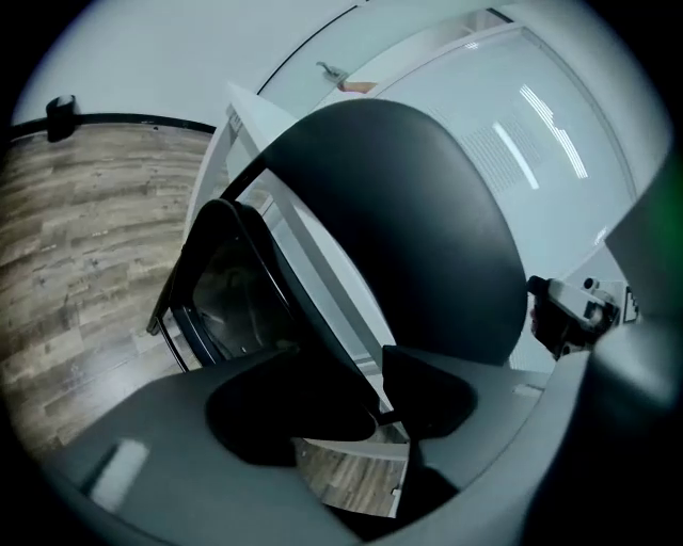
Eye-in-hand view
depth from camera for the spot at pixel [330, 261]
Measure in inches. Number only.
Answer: 7.9
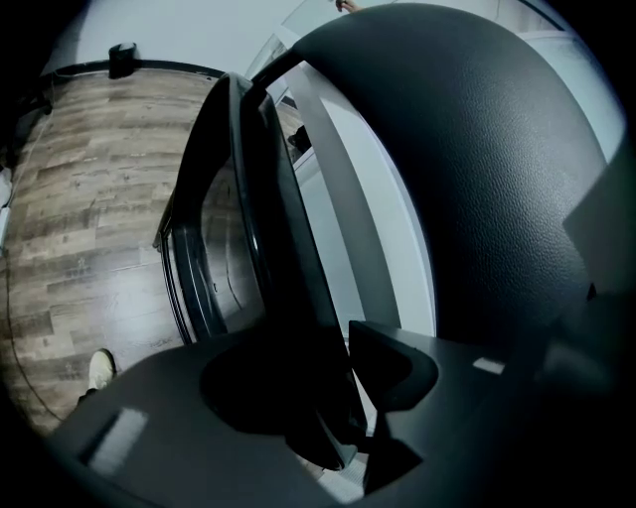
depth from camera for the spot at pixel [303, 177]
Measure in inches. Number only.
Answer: 36.6
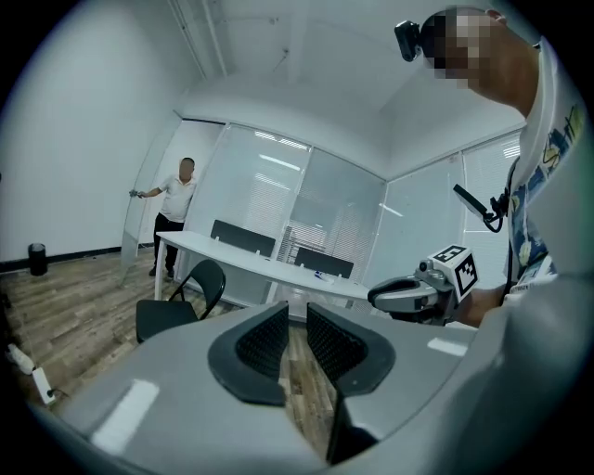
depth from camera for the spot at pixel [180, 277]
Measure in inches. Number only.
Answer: 58.9
